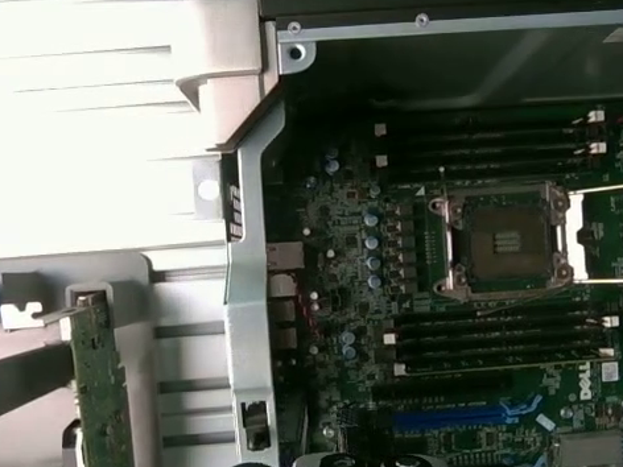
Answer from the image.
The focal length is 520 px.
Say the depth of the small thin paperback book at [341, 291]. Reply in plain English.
I don't see the small thin paperback book anywhere in the frame.
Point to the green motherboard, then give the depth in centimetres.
[508, 344], 34.0 cm
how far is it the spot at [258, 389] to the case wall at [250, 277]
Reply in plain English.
A string stretched from the spot at [258, 389] to the case wall at [250, 277] would measure 4.4 cm.
